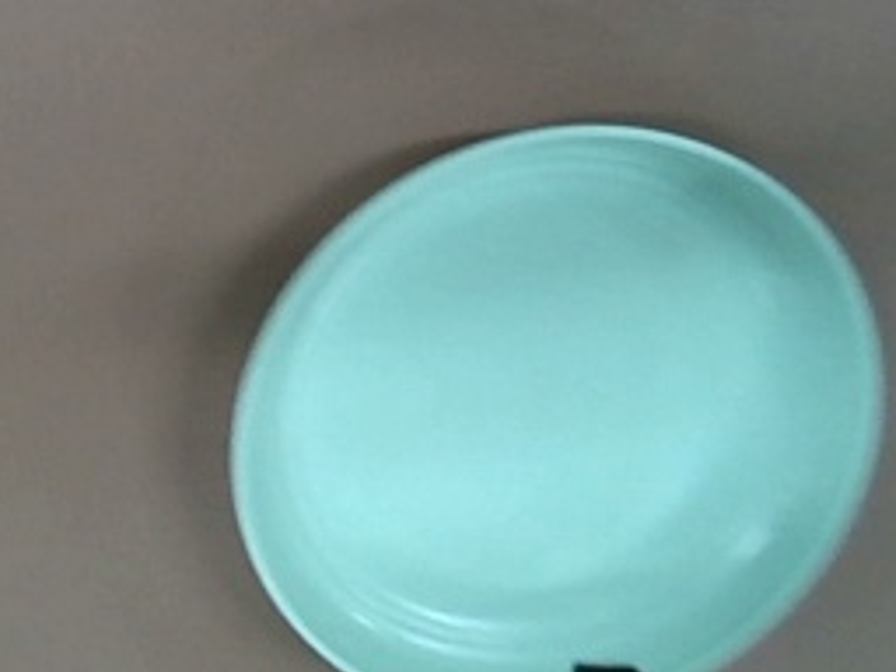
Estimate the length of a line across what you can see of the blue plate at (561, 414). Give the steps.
Physical span ~ 19.7 cm
Edges: (240, 514), (872, 331)
Span in pixels = sqrt((872 - 240)**2 + (514 - 331)**2) = 658 px
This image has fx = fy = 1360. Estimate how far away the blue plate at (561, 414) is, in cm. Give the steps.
Distance from the camera = focal length * physical span / span in pixels = 1360 * 19.7 / 658 = 40.7 cm
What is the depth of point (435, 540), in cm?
43.6
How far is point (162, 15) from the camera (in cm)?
38.4
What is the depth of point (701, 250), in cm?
41.3
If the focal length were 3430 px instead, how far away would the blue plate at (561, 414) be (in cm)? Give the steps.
Distance from the camera = focal length * physical span / span in pixels = 3430 * 19.7 / 658 = 102.7 cm
